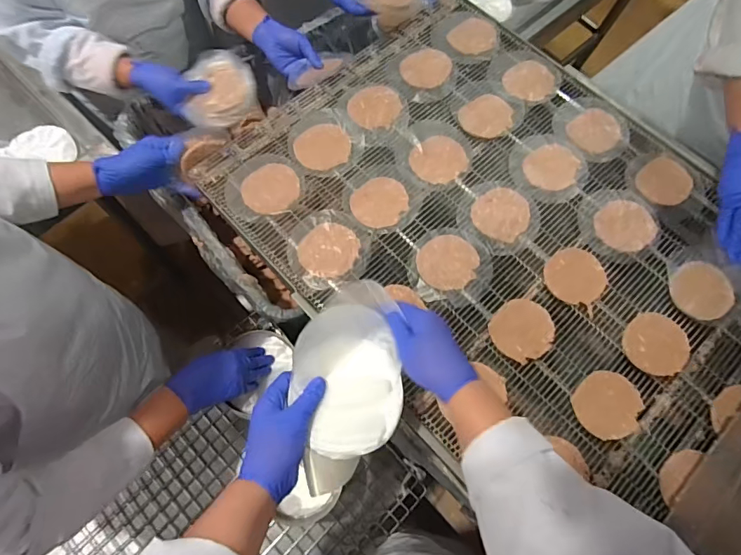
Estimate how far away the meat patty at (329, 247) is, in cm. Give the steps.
Endpoints: (296, 249), (360, 249)
Actual size ≈ 9.4 cm
Size in the image = 360 - 296 = 64 px
Focal length ≈ 460 px
Depth = focal length * actual size / size in the image = 460 * 9.4 / 64 = 67.6 cm
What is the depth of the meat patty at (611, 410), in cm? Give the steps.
Endpoints: (571, 404), (644, 405)
Actual size ≈ 9.5 cm
Size in the image = sqrt((644 - 571)^2 + (405 - 404)^2) = 73 px
Depth = focal length * actual size / size in the image = 460 * 9.5 / 73 = 59.9 cm
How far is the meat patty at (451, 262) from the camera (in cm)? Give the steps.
Endpoints: (415, 262), (480, 262)
Actual size ≈ 9.4 cm
Size in the image = 480 - 415 = 65 px
Depth = focal length * actual size / size in the image = 460 * 9.4 / 65 = 66.5 cm
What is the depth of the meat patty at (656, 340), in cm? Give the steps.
Endpoints: (621, 346), (690, 346)
Actual size ≈ 9.3 cm
Size in the image = 690 - 621 = 69 px
Depth = focal length * actual size / size in the image = 460 * 9.3 / 69 = 62.0 cm
